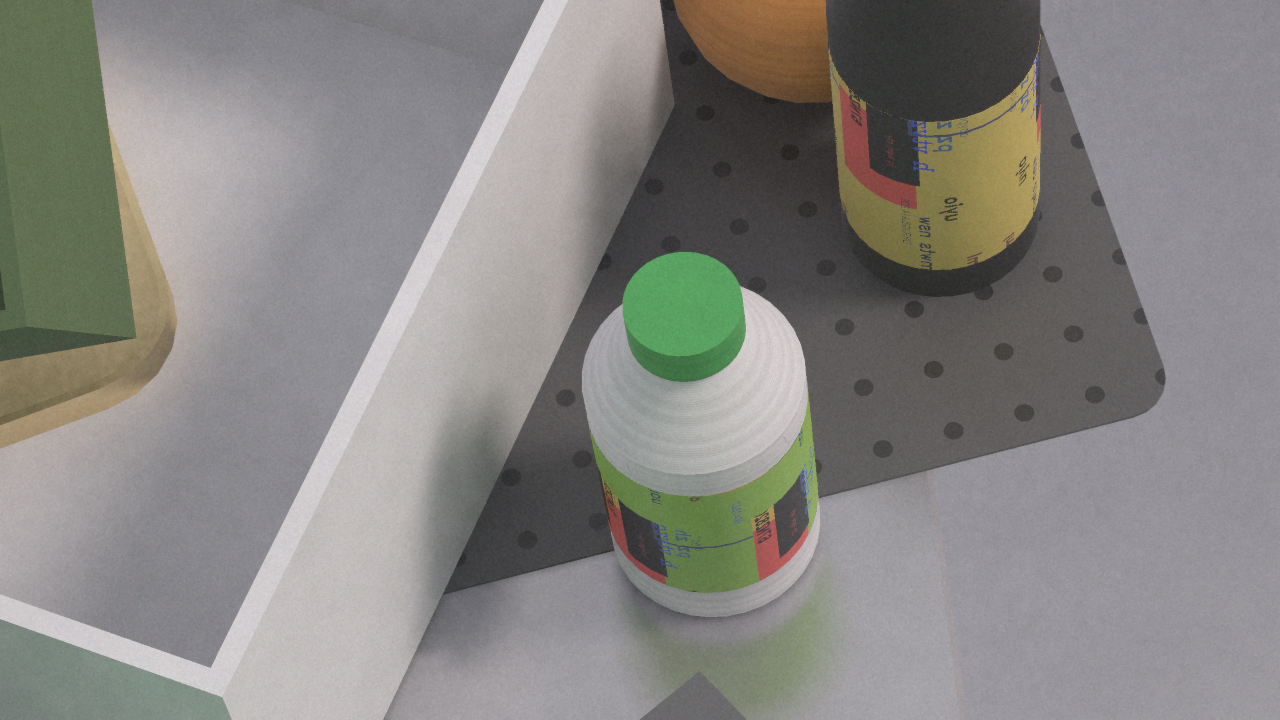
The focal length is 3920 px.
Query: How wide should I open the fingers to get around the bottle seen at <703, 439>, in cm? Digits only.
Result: 5.6
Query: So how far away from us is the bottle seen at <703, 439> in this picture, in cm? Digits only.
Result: 98.5
